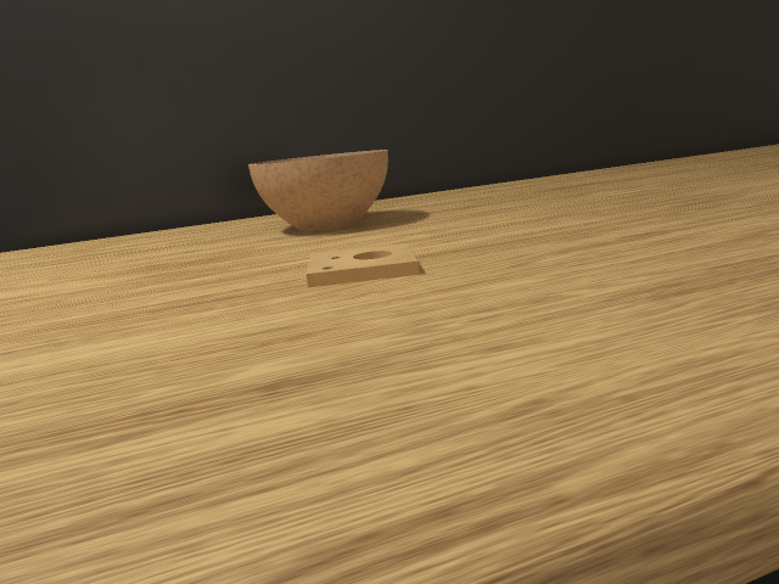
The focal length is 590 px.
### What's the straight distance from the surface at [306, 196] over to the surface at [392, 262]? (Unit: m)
Around 0.216 metres.

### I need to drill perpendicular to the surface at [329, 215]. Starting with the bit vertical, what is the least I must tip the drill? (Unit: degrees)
Around 47°.

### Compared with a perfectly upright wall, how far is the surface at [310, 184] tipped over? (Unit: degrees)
Around 17°.

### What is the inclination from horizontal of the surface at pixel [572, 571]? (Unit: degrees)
Around 90°.

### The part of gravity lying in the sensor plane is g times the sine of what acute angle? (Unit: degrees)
Around 75°.

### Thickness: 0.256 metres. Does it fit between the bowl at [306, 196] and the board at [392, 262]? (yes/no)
No.

